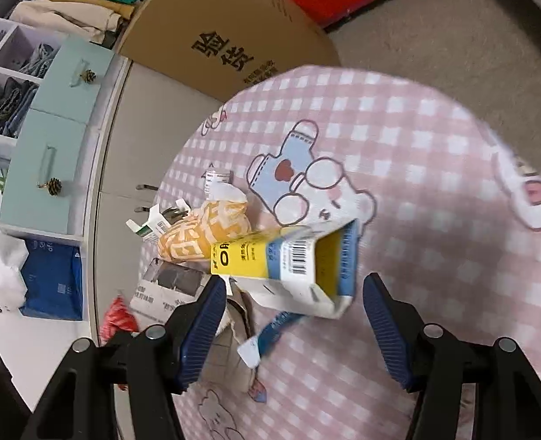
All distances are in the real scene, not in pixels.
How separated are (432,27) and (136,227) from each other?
1.213 metres

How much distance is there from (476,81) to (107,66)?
1346 millimetres

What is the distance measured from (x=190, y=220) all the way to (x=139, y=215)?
55.0 centimetres

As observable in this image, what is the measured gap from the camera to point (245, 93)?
0.288 metres

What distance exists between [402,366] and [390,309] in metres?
0.025

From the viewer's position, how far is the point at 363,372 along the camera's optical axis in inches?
6.15

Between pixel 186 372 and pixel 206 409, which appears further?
pixel 206 409

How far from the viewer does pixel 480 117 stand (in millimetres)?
632

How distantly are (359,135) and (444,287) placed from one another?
0.120 meters

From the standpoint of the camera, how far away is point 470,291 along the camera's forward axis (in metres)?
0.118

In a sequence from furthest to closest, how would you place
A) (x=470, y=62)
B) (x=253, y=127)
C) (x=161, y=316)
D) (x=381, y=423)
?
(x=470, y=62) > (x=253, y=127) > (x=161, y=316) > (x=381, y=423)

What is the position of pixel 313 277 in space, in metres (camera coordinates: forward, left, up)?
(0.137, -0.022, -0.030)

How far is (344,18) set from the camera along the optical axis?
3.441 ft

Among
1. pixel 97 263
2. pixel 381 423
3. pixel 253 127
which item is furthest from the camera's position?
pixel 97 263

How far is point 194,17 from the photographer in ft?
2.088

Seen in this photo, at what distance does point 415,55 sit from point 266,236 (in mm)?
1058

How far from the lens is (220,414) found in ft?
0.833

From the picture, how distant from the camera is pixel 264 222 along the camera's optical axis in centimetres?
23.9

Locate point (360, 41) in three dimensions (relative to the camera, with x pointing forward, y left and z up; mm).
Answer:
(984, -389, 805)

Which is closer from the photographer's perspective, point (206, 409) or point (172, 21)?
point (206, 409)

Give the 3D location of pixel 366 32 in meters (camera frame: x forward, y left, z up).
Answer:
(0.961, -0.417, 0.850)

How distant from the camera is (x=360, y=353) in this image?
161 mm

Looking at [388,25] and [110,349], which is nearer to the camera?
[110,349]
